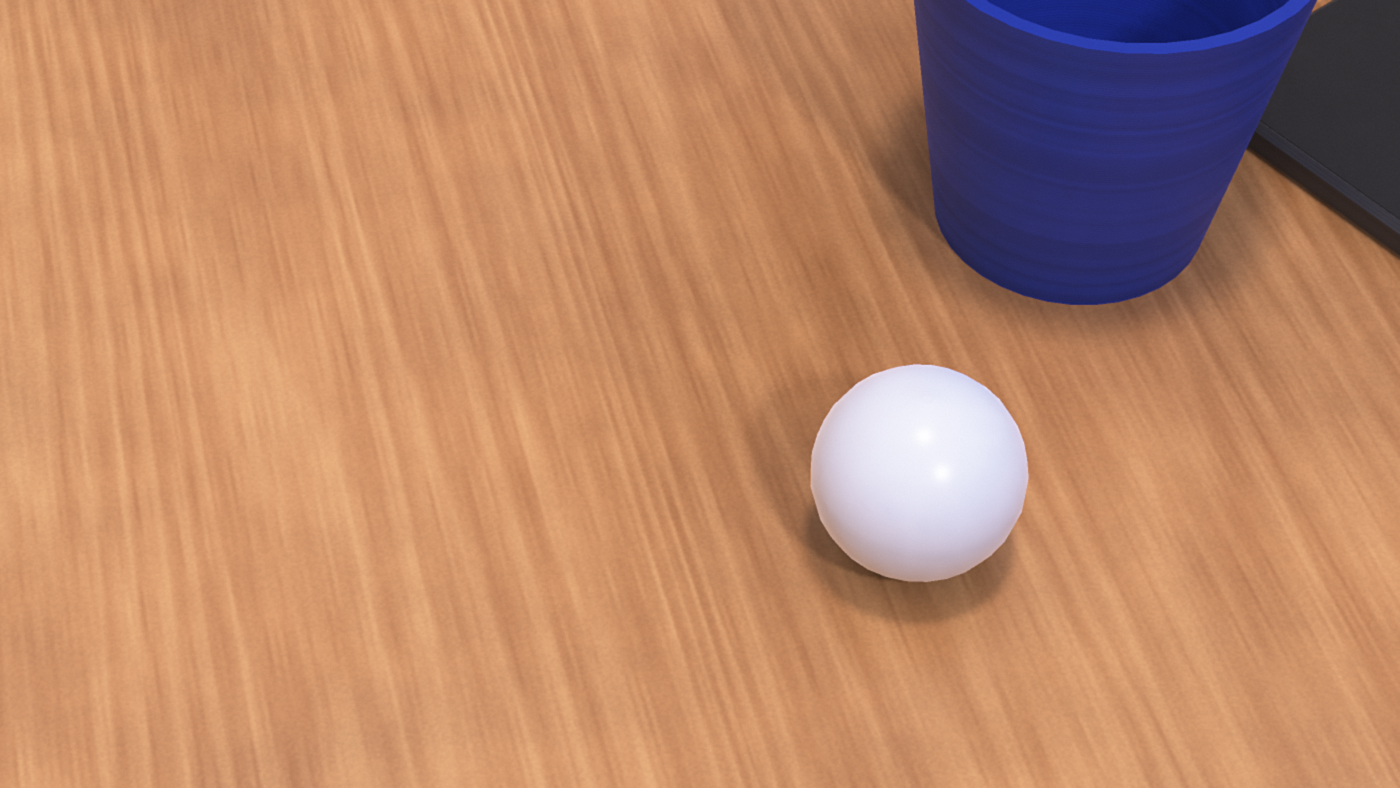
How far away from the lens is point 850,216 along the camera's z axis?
0.528 metres

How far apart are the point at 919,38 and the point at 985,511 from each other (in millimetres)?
105

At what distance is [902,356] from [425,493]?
0.332 ft

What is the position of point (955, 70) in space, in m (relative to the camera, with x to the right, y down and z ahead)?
(0.049, -0.062, 0.473)

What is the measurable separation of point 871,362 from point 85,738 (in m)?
0.171

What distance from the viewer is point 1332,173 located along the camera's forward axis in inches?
20.76

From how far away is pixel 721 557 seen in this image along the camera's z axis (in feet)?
1.523

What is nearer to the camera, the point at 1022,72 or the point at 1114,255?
the point at 1022,72

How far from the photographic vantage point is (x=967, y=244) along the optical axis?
20.18 inches

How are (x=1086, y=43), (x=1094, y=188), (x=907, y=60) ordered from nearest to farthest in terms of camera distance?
1. (x=1086, y=43)
2. (x=1094, y=188)
3. (x=907, y=60)

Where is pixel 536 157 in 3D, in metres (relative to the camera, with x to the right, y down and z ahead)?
(-0.036, -0.052, 0.539)

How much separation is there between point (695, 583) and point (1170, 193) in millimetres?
122

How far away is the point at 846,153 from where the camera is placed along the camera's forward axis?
0.541 meters

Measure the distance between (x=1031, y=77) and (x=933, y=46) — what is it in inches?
1.07

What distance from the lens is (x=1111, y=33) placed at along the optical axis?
1.740 feet

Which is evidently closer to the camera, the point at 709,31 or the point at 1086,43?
the point at 1086,43

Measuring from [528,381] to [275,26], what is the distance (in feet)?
0.417

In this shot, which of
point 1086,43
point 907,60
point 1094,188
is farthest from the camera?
point 907,60

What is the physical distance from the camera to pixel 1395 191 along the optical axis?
0.524 m

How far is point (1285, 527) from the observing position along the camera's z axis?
1.547 ft

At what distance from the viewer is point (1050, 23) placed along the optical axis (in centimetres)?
53.0

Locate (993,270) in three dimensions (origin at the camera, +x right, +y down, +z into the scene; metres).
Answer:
(0.061, -0.026, 0.512)
